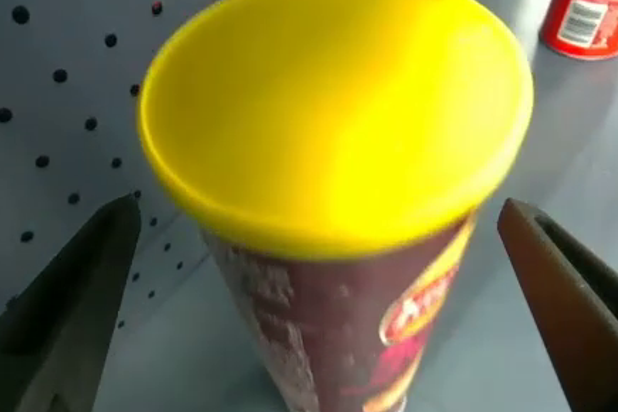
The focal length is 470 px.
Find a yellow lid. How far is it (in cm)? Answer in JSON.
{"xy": [334, 112], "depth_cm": 8.2}
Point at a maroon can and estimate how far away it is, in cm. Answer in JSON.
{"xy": [340, 313], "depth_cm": 9.8}
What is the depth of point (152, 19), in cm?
21.0
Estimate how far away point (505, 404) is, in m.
0.244
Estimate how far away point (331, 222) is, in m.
0.073
